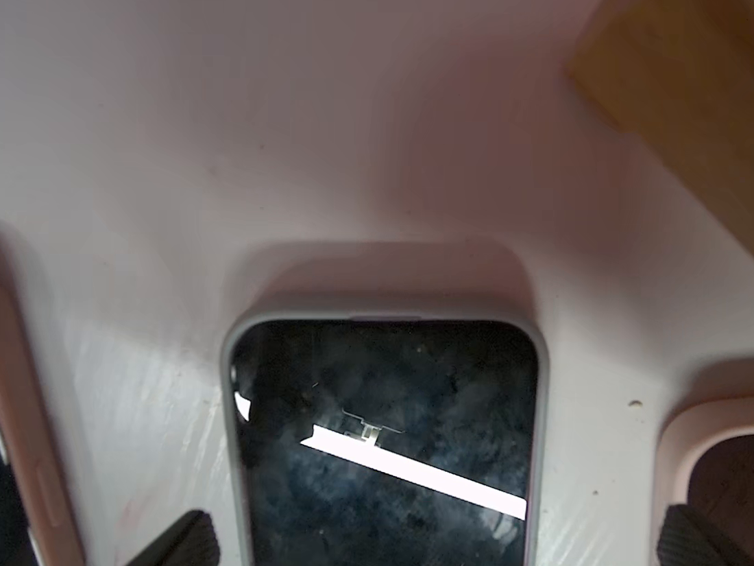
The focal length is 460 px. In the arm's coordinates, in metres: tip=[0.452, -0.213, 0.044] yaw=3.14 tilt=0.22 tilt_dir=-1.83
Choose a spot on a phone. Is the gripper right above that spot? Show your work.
Phone: pixel (386, 411)
Where the gripper would land: (434, 450)
Gap right in the picture ≈ -0.012 m
Gap up in the picture ≈ 0.011 m
Picture right, in the arm's axes = (cos(yaw), sin(yaw)) = (cos(3.14), sin(3.14)) = (-1.000, 0.002)
Picture up, in the arm's axes = (-sin(yaw), cos(yaw)) = (-0.002, -1.000)
Move = gap right × picture right + gap up × picture up = -0.012 × (-1.000, 0.002) + 0.011 × (-0.002, -1.000) = (0.012, -0.011) m
Goal = tip + move = (0.452, -0.213) + (0.012, -0.011) = (0.464, -0.224) m
Distance to move = √(0.012² + (-0.011)²) = 0.016 m
Lined up (within 0.02 m)? 0.016 < 0.02, so yes
